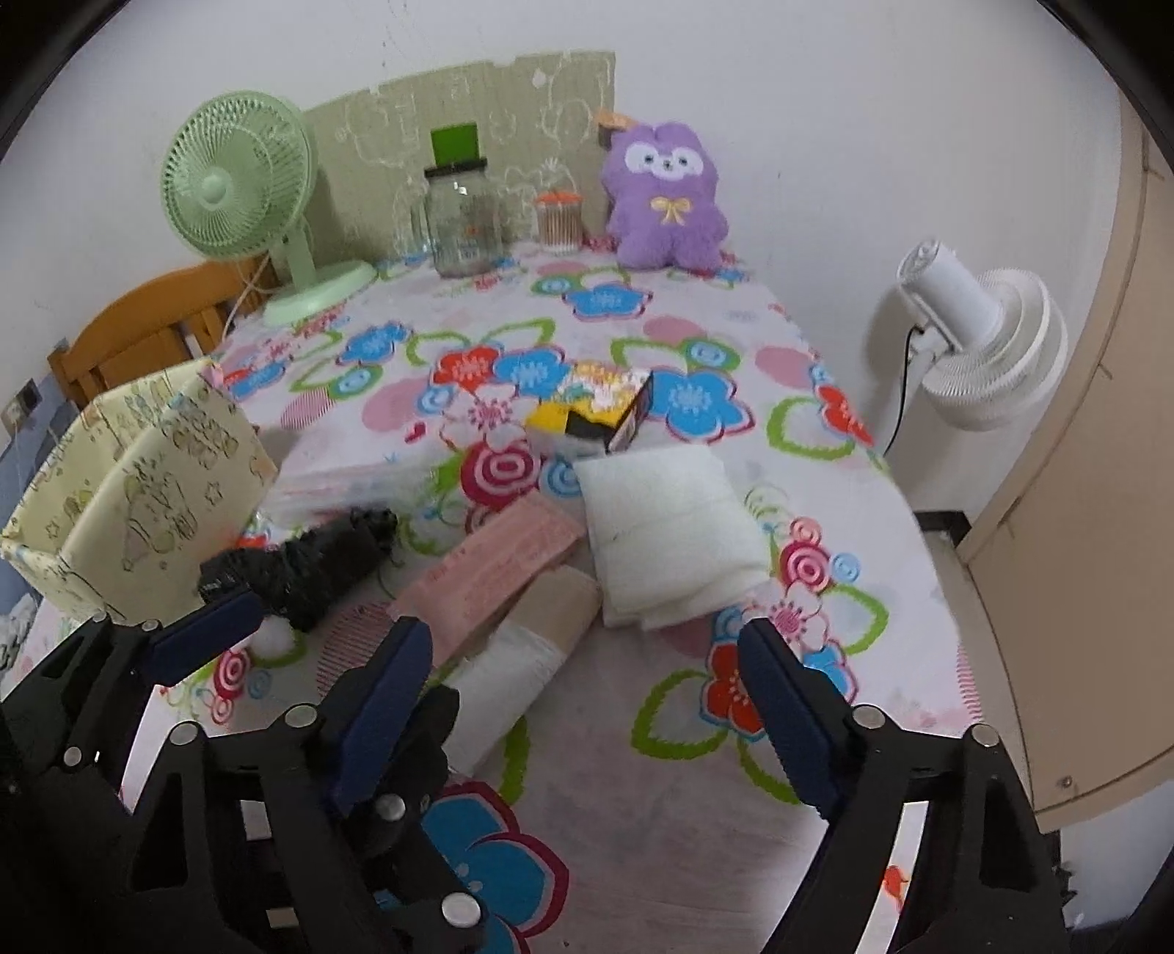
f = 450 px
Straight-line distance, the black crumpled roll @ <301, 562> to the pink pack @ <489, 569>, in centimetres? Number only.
8.9
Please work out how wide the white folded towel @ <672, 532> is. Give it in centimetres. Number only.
7.2
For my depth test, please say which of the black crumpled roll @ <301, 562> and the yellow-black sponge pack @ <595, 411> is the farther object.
yellow-black sponge pack
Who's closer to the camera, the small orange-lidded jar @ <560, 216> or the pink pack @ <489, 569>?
pink pack
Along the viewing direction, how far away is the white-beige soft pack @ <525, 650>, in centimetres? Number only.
16.8
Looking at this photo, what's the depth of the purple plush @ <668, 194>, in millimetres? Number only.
405
